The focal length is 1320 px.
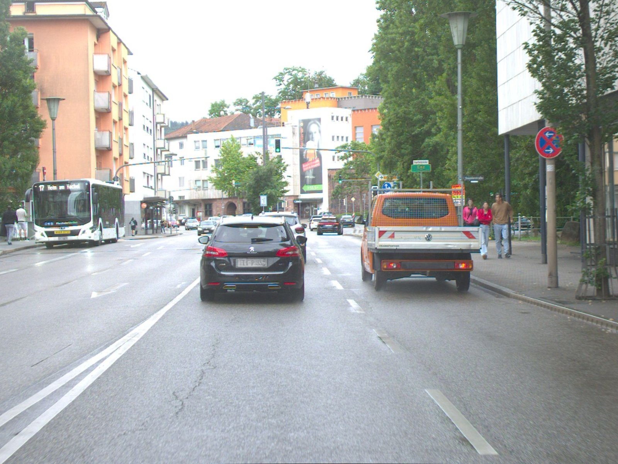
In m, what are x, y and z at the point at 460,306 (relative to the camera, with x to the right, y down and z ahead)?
(2.55, 1.24, 22.29)

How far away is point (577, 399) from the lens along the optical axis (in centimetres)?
1116

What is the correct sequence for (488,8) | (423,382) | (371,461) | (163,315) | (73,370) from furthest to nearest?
(488,8), (163,315), (73,370), (423,382), (371,461)

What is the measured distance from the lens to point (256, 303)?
74.6ft

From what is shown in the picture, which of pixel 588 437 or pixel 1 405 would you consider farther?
pixel 1 405

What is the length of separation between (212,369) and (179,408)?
256 cm

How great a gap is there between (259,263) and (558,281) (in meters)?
8.49

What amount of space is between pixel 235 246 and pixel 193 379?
9.07 meters

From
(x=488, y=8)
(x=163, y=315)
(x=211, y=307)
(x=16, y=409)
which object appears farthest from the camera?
(x=488, y=8)

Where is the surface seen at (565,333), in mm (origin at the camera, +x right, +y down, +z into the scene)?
(3359, 1318, 17296)

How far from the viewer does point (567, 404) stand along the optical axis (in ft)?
35.5

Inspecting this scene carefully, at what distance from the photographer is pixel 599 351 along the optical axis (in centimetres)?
1492

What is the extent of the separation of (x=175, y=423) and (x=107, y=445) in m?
1.00

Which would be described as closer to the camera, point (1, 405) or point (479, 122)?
point (1, 405)

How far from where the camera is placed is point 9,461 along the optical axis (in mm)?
8322

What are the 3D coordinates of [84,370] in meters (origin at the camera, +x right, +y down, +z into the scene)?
(-2.27, 1.38, 13.37)

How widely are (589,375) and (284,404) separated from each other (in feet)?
10.9

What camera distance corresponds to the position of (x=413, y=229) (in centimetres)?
2640

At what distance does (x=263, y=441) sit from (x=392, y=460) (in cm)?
100

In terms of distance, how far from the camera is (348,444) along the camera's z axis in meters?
9.03

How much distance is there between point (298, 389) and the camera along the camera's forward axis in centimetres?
1204

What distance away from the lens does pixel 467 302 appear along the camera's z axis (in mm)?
23386

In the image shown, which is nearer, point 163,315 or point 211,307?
point 163,315
